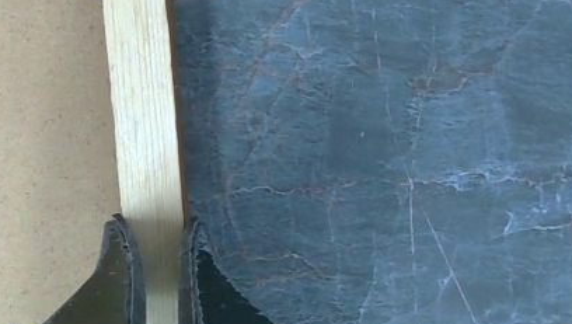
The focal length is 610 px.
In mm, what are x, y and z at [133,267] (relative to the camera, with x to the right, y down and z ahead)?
(-28, 19, 109)

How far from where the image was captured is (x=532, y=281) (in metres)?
0.17

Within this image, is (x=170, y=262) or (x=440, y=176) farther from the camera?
(x=440, y=176)

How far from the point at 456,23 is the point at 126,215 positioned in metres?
0.10

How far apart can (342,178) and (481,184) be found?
36 millimetres

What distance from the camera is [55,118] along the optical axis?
6.00 inches

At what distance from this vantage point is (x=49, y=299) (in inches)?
6.21

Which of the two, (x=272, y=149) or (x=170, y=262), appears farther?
(x=272, y=149)

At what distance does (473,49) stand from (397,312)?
0.07 meters

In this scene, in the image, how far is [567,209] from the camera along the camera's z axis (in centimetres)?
17.3

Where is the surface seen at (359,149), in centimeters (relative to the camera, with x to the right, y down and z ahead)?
(1.8, -0.3, 16.4)

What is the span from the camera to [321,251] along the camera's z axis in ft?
0.55

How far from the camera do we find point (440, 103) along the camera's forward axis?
165 mm

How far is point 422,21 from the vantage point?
0.530ft

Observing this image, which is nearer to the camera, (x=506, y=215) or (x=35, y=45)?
(x=35, y=45)

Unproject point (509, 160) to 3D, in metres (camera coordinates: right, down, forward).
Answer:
(0.056, 0.000, 0.169)

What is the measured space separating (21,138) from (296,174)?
74mm

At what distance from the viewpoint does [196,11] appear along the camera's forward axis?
154 mm

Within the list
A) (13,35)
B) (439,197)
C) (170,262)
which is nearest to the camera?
(170,262)

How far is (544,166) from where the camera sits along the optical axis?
170 mm

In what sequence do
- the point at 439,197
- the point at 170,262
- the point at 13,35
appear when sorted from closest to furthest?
the point at 170,262
the point at 13,35
the point at 439,197

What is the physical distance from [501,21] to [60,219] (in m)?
0.12

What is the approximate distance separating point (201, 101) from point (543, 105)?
8.7cm
